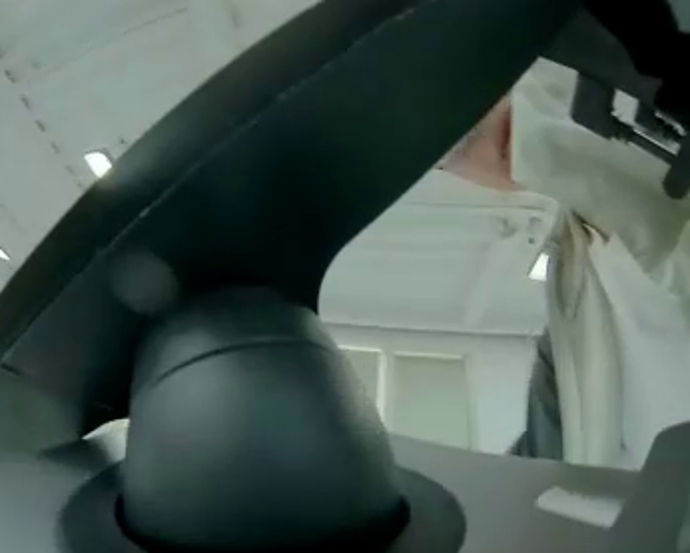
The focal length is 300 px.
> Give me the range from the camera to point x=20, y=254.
2.533 m
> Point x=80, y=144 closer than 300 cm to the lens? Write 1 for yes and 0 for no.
1
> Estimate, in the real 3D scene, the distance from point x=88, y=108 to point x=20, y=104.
0.760 m
